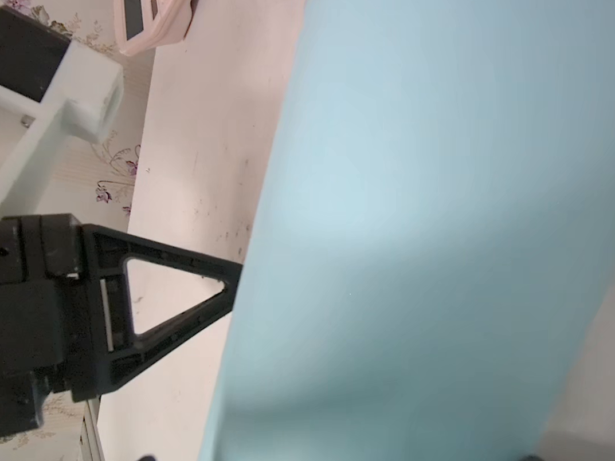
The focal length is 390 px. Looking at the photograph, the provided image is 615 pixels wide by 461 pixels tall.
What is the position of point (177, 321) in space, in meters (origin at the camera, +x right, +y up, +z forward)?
(-0.059, -0.039, 0.178)

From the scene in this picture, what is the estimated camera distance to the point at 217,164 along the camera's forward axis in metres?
0.272

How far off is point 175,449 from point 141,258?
17.0cm

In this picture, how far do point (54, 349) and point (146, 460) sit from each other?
2.41 inches

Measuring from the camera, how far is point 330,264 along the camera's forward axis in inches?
3.15

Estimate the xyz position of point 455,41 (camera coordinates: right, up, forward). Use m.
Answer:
(0.027, 0.032, 0.072)

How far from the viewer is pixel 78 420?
0.564m

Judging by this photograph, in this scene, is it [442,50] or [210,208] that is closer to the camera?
[442,50]

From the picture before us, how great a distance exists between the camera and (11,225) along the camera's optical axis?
0.439 feet

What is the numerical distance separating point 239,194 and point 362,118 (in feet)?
0.566

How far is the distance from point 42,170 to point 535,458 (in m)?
0.200

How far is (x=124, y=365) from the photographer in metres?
0.156

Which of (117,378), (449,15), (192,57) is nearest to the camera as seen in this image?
(449,15)

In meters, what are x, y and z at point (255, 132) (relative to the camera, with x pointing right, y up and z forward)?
(-0.029, 0.053, 0.233)

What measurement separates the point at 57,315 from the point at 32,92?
9.1 cm

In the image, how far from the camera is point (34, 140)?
16.4 centimetres

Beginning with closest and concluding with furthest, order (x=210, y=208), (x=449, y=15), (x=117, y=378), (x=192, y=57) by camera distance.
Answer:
1. (x=449, y=15)
2. (x=117, y=378)
3. (x=210, y=208)
4. (x=192, y=57)

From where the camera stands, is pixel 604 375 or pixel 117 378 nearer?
pixel 604 375

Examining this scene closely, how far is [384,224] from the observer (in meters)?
0.077

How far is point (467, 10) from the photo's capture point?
7.1 cm

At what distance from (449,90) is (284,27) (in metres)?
0.173

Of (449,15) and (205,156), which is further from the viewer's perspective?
(205,156)

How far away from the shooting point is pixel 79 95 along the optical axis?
6.76 inches
